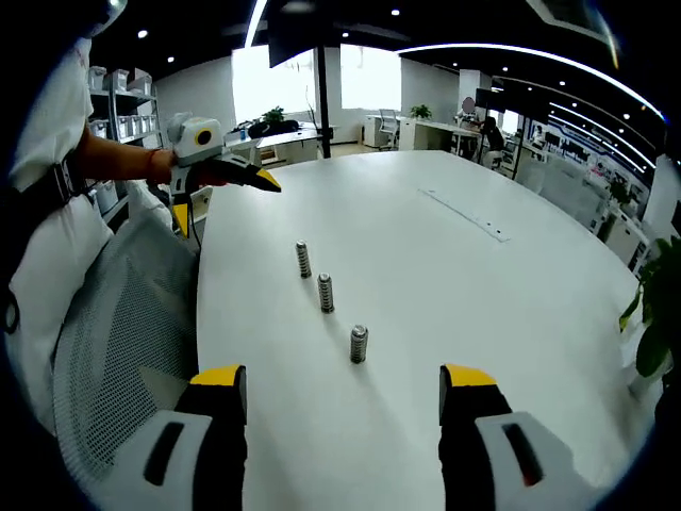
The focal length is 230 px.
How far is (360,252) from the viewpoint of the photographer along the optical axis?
0.372 m

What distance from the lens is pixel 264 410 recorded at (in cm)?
18.2

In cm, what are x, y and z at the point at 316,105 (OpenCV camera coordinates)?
(-55.4, -323.8, 374.5)

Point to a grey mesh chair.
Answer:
(117, 351)

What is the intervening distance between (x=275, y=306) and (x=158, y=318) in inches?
7.03

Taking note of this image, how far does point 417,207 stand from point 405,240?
15.5cm

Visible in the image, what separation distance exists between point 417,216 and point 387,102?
5.347 meters

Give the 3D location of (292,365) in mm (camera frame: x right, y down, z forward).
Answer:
(-56, 110, 224)

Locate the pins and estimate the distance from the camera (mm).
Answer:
[326, 292], 258 mm

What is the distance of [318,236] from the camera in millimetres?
413

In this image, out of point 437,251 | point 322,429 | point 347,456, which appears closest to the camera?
point 347,456

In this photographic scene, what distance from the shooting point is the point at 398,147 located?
395.1 centimetres

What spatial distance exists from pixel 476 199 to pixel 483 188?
141 mm

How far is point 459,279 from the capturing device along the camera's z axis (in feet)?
1.039

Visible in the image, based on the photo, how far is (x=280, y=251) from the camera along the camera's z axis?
1.248ft

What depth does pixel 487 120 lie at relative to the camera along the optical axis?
2577 mm

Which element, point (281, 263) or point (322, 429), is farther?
point (281, 263)

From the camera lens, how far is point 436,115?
4.682 metres

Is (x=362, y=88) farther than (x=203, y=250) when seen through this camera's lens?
Yes
